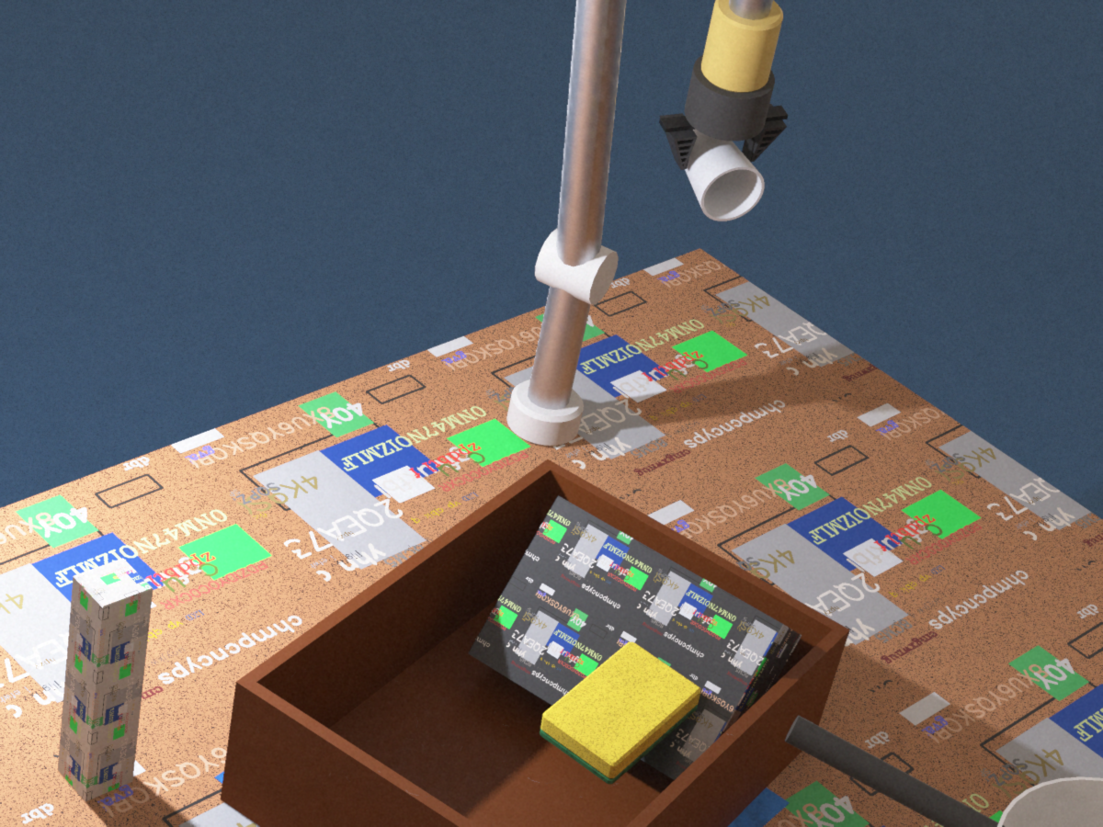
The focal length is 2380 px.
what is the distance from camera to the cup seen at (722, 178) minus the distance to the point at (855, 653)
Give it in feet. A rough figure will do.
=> 1 foot
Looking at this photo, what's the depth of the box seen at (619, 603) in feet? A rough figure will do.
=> 6 feet
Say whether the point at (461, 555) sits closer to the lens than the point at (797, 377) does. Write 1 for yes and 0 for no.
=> 1
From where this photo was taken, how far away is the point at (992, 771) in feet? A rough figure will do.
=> 6 feet
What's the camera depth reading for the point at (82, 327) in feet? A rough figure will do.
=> 12 feet
